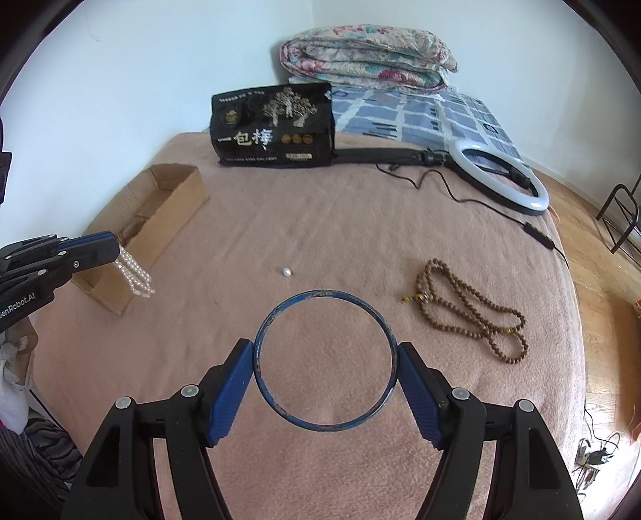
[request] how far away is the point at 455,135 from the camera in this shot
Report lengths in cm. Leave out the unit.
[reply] 53.4
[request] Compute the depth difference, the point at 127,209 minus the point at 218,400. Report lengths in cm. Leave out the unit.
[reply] 27.9
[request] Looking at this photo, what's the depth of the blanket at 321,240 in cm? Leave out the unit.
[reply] 30.3
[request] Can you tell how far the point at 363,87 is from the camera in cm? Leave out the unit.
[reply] 80.7
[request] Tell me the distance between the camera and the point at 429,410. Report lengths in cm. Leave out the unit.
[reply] 7.1
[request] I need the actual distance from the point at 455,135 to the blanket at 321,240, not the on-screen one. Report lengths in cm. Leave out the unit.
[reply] 56.8
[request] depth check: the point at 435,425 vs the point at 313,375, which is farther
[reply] point at 313,375
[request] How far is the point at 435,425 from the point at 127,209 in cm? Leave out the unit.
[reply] 53.3
